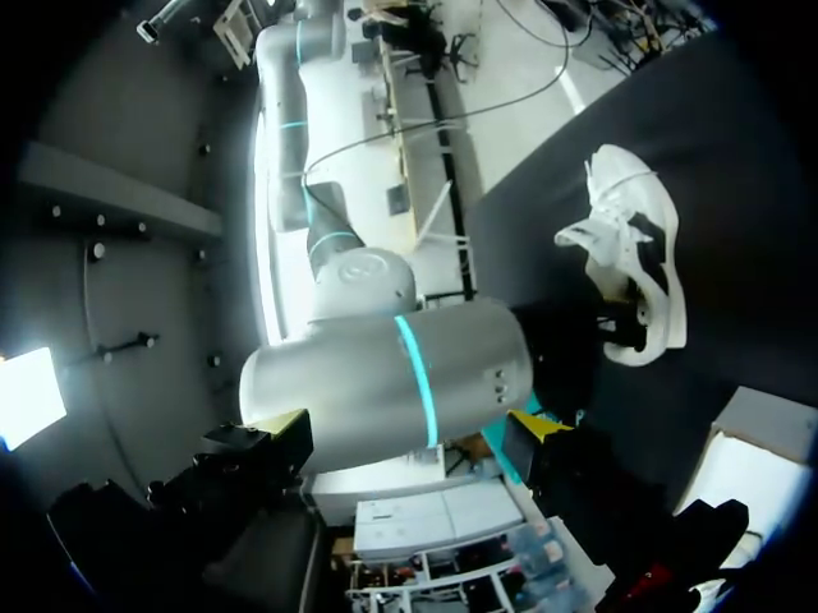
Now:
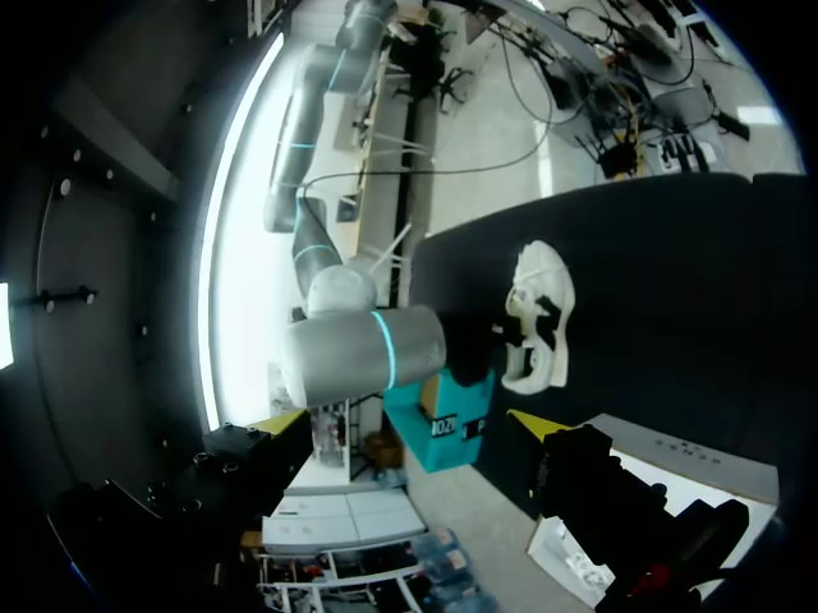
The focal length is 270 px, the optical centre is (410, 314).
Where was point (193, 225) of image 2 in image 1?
[245, 252]
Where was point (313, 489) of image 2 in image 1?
[408, 489]
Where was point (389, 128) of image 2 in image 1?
[414, 112]
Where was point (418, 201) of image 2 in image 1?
[467, 176]
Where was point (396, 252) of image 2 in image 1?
[459, 232]
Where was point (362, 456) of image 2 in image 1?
[456, 449]
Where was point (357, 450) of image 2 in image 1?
[451, 443]
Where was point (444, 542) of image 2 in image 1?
[541, 533]
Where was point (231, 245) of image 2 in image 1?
[289, 263]
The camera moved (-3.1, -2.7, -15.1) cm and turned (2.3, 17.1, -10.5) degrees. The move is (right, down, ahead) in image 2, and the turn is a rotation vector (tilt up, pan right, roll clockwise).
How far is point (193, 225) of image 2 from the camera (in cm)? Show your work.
Same point in image 1: (245, 252)
Lens distortion: too large to triangulate
Estimated depth ≈ 225.6 cm
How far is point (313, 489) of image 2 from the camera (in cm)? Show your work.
Same point in image 1: (408, 489)
Lens distortion: too large to triangulate
Estimated depth ≈ 277.3 cm
